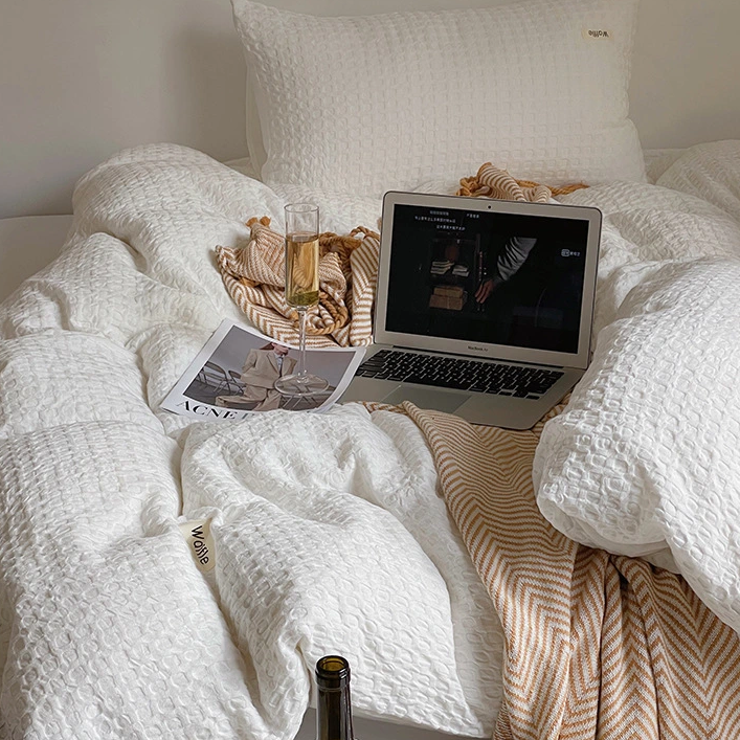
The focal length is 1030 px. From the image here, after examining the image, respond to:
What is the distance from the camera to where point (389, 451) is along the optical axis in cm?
109

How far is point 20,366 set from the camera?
3.97ft

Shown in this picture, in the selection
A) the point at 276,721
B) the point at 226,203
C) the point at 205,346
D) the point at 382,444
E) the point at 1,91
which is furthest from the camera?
the point at 1,91

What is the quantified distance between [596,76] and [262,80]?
0.65m

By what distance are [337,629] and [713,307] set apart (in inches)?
21.0

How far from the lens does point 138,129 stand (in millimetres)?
2318

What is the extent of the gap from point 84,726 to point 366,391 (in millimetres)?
667

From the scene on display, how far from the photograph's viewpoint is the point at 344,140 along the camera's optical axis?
1918mm

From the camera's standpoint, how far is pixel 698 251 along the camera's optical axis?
1.52 meters

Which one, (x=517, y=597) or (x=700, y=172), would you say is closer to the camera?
(x=517, y=597)

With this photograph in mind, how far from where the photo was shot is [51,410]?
1.14m

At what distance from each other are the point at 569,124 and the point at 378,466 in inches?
45.1

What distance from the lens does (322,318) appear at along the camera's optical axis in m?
1.52

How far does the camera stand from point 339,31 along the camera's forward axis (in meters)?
1.97

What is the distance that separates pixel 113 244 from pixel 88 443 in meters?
0.61

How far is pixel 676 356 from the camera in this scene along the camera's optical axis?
0.97m

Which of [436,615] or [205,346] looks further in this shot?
[205,346]

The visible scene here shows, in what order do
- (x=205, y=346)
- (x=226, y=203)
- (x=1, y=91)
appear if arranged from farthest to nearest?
(x=1, y=91) → (x=226, y=203) → (x=205, y=346)

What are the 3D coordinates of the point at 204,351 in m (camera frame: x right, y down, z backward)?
(-0.22, -0.03, -1.38)

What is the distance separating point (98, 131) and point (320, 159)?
668 millimetres

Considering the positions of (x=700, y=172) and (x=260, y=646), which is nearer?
(x=260, y=646)

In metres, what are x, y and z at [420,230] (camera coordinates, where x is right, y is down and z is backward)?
(0.07, -0.20, -1.51)

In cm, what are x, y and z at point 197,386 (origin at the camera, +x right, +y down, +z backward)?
(-22, 2, -130)
